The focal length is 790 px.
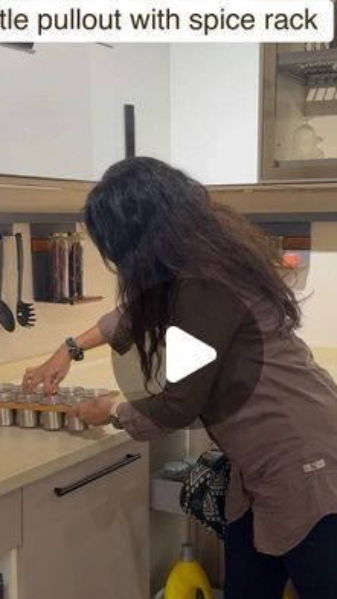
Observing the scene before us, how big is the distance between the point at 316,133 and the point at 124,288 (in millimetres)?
1022

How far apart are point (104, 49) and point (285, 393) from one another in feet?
3.36

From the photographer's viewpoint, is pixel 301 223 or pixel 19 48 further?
pixel 301 223

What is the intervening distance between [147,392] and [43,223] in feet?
1.90

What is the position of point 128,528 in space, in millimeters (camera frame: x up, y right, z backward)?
(-527, -92, -1804)

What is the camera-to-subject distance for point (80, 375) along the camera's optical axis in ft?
7.52

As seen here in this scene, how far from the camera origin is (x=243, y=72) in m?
2.21

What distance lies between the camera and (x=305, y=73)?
7.27 ft

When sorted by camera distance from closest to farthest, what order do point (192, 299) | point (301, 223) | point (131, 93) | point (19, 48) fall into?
1. point (192, 299)
2. point (19, 48)
3. point (131, 93)
4. point (301, 223)

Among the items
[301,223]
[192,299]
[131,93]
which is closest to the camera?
[192,299]

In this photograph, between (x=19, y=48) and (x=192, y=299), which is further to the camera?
(x=19, y=48)

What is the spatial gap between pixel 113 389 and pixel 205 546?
52 cm

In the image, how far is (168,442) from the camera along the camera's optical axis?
206 cm

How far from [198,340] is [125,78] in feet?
3.19

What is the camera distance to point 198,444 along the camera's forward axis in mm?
2094

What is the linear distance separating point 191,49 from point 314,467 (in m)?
1.32

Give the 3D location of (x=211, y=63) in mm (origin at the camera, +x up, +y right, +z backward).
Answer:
(650, 118, -2239)

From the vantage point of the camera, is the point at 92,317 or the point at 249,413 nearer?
the point at 249,413

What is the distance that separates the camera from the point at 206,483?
1645mm

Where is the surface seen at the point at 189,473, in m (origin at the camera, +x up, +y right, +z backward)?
(-0.40, 0.05, -1.83)

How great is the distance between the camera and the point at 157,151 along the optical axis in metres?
2.26

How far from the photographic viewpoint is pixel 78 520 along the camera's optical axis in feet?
5.32

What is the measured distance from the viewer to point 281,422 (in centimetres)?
142
